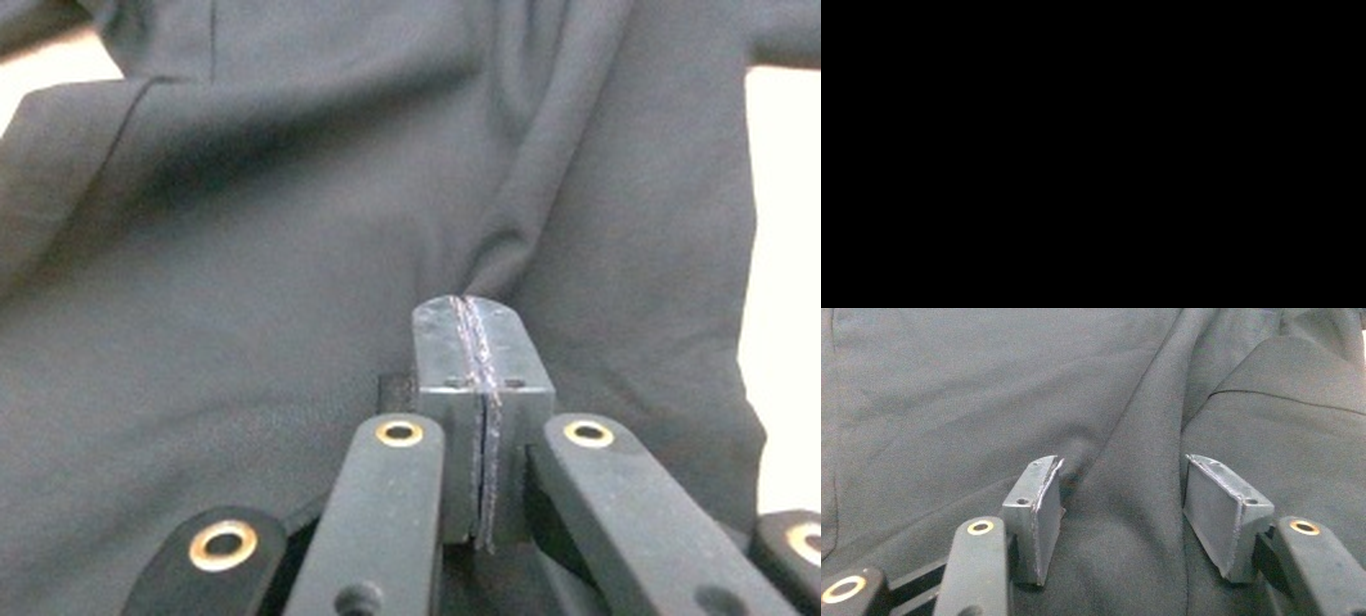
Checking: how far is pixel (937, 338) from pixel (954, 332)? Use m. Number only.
0.011

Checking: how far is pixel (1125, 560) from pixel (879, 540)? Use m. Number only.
0.081

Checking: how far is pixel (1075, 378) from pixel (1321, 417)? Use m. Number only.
0.121

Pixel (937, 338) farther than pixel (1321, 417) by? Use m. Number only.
0.045

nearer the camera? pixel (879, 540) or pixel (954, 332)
pixel (879, 540)

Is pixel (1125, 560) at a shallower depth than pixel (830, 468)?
Yes.

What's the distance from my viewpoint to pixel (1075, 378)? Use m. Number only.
0.155

